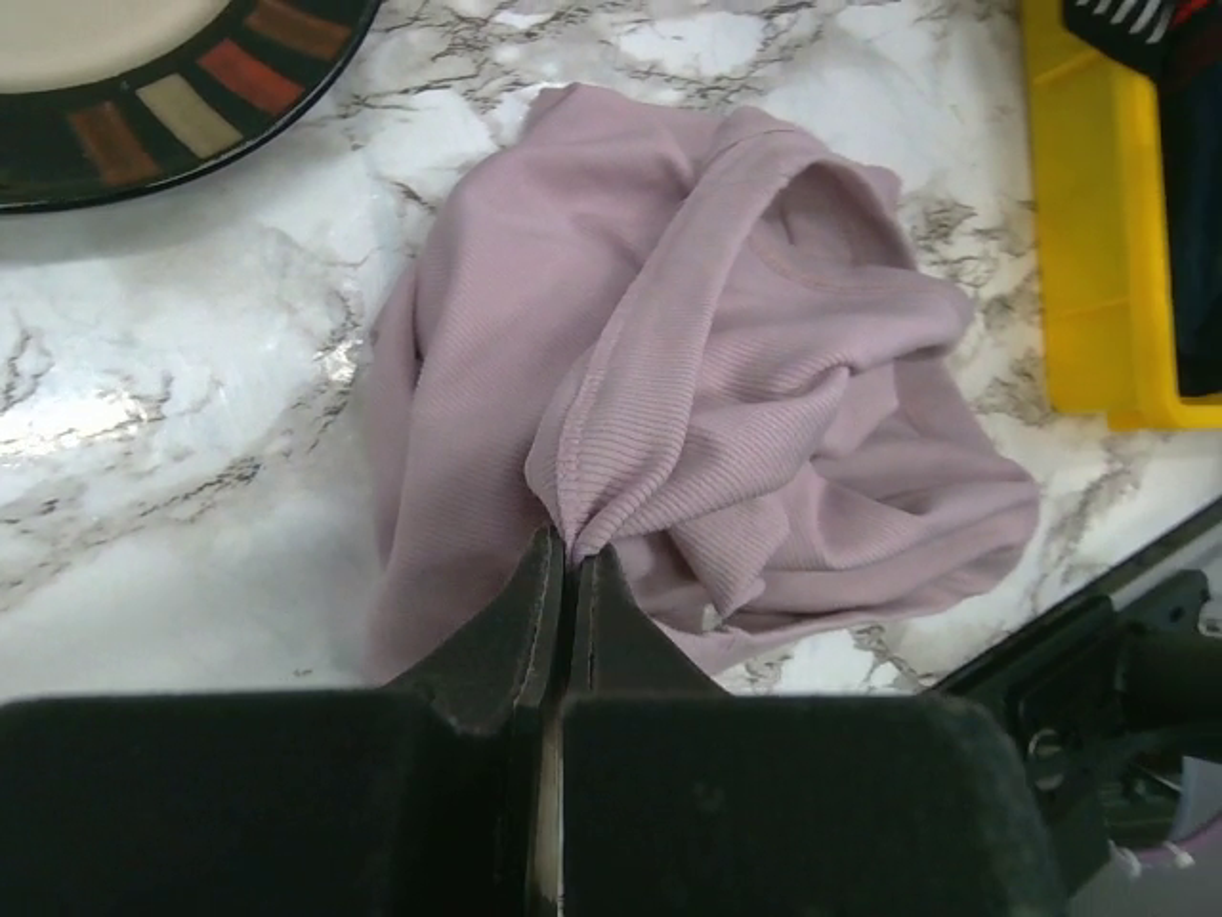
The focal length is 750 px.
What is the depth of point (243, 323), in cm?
20.9
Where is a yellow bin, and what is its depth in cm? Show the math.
Pixel: (1096, 151)
Edge pixels: (1107, 61), (1137, 426)
Apparent size = sqrt((1137 - 1107)**2 + (426 - 61)**2) = 366 px
Physical size ~ 17.7 cm
Depth = focal length * physical size / apparent size = 750 * 17.7 / 366 = 36.3 cm
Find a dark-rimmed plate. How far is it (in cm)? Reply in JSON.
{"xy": [146, 128], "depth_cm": 18.0}
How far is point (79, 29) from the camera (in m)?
0.184
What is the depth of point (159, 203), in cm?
20.0
